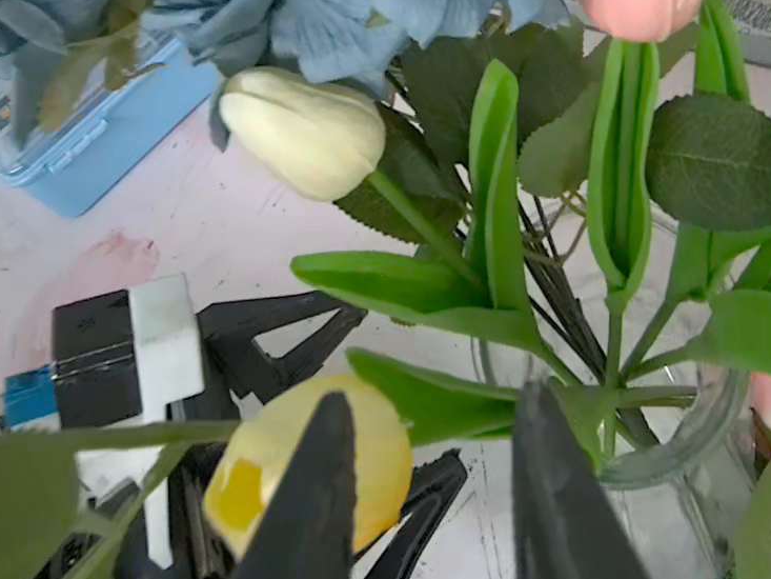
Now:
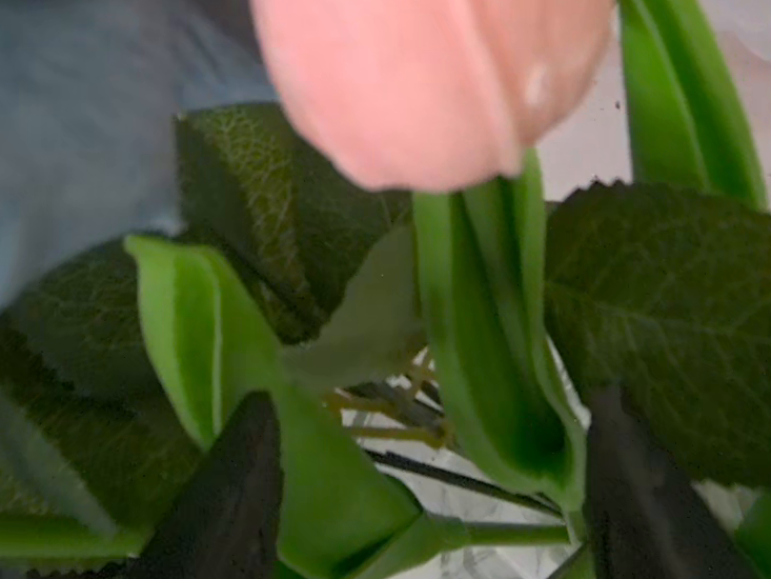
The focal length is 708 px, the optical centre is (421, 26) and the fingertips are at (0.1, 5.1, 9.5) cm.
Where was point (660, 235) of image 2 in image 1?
[702, 117]
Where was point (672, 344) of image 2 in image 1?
[696, 172]
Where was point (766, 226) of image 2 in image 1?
[748, 111]
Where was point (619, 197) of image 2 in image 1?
[685, 102]
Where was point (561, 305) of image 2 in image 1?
[651, 155]
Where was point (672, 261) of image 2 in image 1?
[707, 129]
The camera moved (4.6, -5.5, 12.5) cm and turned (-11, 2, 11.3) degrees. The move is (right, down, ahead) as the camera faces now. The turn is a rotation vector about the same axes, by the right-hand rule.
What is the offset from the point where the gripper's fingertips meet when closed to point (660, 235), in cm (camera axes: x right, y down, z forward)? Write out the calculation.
Match in image 1: (702, 117)
Lens distortion: small
Corrected for the turn = (702, 117) rotated by (11, -2, -11.3) degrees = (673, -73)
Parallax in y = -73 - 235 = -308 px
Pixels from centre = -73 - 26 = -99 px
Depth = (focal length × move down - pixels from centre × move ahead) / parallax = (708 × (-5.5) - (-99) × 12.5) / (-308) = (-3894 - (-1237.5)) / (-308) = -2656.5 / (-308) = 8.6 cm
Right of the camera = (x - centre x) × depth / focal length = (660 - 421) × 8.6 / 708 = 2.9 cm
Down from the camera = (y - centre y) × depth / focal length = (235 - 26) × 8.6 / 708 = 2.5 cm
From the fingertips = (right, down, depth) - fingertips = (2.9, 2.5, 8.6) - (0.1, 5.1, 9.5) = (2.8, -2.6, -0.9) cm
Would the fingertips close on that exact spot? no
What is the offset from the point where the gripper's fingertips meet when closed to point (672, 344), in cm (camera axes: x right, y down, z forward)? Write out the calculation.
Match in image 1: (696, 172)
Lens distortion: small
Corrected for the turn = (696, 172) rotated by (11, -2, -11.3) degrees = (674, -19)
Parallax in y = -19 - 344 = -363 px
Pixels from centre = -19 - 26 = -45 px
Depth = (focal length × move down - pixels from centre × move ahead) / parallax = (708 × (-5.5) - (-45) × 12.5) / (-363) = (-3894 - (-562.5)) / (-363) = -3331.5 / (-363) = 9.2 cm
Right of the camera ≈ 3.3 cm
Down from the camera ≈ 3.8 cm
From the fingertips = (right, down, depth) - fingertips = (3.3, 3.8, 9.2) - (0.1, 5.1, 9.5) = (3.2, -1.3, -0.3) cm
Would the fingertips close on that exact spot? maybe
